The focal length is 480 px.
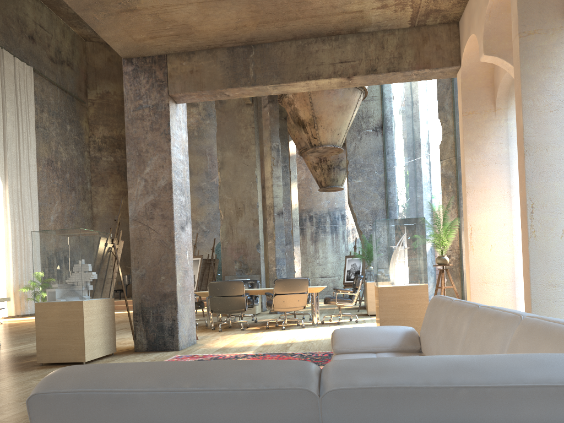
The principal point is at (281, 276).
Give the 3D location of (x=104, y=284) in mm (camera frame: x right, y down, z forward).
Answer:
(-19764, 840, 54023)

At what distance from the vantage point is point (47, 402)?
85cm

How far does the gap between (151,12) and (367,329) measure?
4323mm

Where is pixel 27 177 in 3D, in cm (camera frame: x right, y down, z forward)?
(-865, -340, 1648)

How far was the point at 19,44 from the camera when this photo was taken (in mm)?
16594

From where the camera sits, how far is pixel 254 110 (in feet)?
43.3

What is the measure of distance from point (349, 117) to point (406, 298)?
586 centimetres

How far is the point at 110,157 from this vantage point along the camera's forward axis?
70.0ft

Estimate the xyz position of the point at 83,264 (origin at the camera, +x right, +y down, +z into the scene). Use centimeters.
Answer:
(-1069, -66, 2606)

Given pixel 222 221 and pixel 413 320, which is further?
pixel 222 221

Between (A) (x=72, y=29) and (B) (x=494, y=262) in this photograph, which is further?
(A) (x=72, y=29)

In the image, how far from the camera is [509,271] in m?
5.77

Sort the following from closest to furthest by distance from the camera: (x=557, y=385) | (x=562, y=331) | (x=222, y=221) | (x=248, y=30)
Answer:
(x=557, y=385)
(x=562, y=331)
(x=248, y=30)
(x=222, y=221)

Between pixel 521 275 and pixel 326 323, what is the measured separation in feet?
66.2

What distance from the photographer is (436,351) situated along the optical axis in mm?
2581

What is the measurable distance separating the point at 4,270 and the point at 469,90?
570 inches

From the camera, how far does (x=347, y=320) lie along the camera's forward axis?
948cm

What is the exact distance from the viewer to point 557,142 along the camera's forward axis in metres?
3.89

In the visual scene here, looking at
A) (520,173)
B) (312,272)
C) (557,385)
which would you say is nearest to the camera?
(557,385)

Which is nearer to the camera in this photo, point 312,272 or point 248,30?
point 248,30

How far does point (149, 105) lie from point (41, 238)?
138ft

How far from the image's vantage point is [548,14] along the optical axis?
3896 mm

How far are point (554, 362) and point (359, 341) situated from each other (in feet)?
7.80
